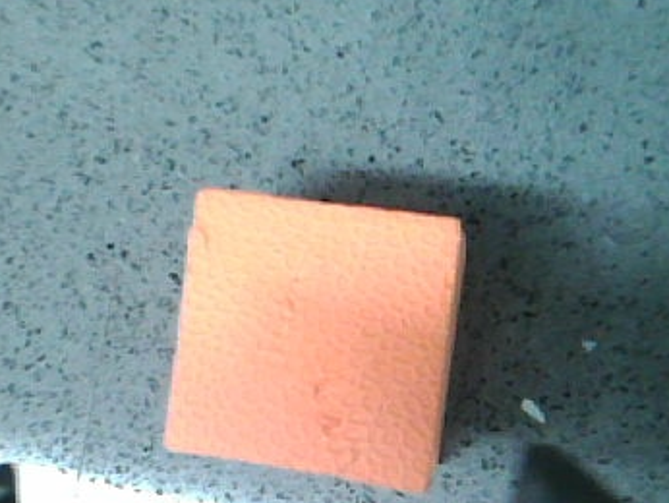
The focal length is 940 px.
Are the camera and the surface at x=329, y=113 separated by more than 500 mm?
no

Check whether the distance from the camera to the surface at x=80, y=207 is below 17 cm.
no

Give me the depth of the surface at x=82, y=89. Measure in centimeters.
It's about 26.1 cm away.

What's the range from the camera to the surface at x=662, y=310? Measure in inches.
The camera is 9.0 in from the surface at x=662, y=310.

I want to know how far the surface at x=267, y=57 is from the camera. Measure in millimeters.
The camera is 253 mm from the surface at x=267, y=57.

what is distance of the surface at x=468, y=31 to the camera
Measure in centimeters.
Depth: 24.5 cm.

